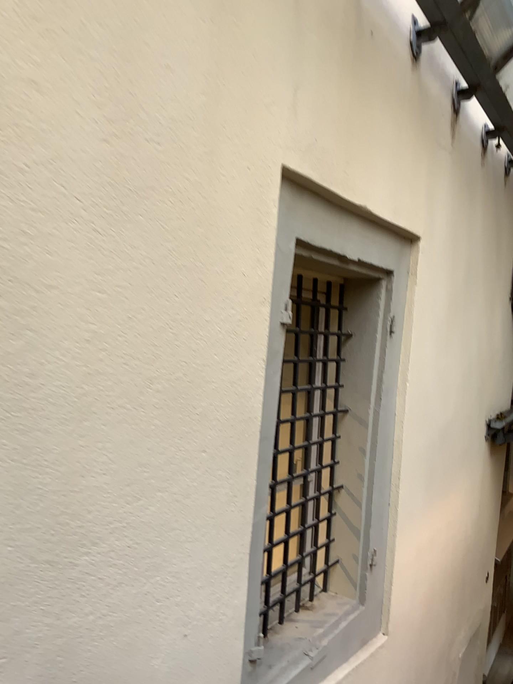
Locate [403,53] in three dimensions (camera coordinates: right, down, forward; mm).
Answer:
(545, -1072, 2131)

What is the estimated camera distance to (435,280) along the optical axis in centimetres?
266

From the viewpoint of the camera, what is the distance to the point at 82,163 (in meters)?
0.94

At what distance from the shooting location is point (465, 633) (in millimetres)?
3762

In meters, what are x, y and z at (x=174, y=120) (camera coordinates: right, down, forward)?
(-0.16, -0.43, 1.12)

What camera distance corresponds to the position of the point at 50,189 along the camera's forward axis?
2.93 feet

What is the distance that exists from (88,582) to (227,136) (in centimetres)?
96

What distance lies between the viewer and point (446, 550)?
10.7 feet

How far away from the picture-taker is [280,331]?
5.63ft

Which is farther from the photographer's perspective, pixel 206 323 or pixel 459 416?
pixel 459 416

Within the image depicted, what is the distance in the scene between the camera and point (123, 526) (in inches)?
43.2

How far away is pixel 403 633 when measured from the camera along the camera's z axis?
269 centimetres

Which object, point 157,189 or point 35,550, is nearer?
point 35,550

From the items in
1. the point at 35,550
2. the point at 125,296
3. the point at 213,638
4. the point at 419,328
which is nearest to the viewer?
the point at 35,550

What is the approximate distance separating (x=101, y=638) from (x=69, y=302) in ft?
2.09

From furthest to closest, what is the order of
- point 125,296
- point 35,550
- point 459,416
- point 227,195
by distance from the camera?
point 459,416, point 227,195, point 125,296, point 35,550

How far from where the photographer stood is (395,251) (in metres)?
2.34

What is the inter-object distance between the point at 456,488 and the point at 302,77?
2609mm

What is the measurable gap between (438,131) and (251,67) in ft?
5.03

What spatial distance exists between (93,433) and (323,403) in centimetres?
141

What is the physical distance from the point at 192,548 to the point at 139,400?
0.41m

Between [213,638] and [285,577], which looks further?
[285,577]

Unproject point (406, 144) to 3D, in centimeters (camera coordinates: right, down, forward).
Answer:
(59, -77, 225)
